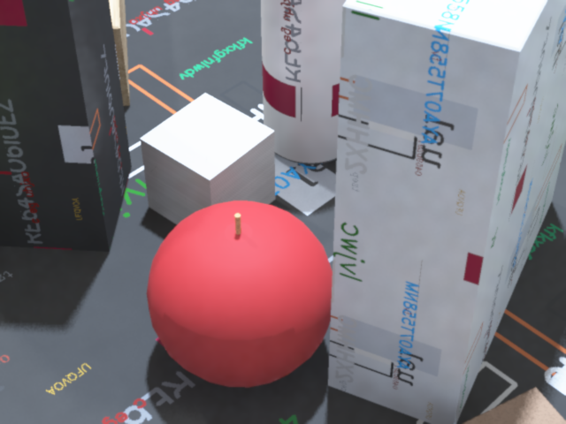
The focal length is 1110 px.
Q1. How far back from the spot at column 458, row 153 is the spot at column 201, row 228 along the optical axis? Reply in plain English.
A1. Approximately 93 mm.

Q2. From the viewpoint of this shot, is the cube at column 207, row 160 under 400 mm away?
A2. no

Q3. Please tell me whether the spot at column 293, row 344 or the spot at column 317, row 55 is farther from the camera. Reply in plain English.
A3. I'd go with the spot at column 317, row 55.

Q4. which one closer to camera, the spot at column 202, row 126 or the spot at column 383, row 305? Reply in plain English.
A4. The spot at column 383, row 305 is the nearer one.

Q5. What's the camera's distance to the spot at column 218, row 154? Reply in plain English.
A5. It's roughly 554 mm from the lens.

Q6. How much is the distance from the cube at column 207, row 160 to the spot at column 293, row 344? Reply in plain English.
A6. Around 121 mm.

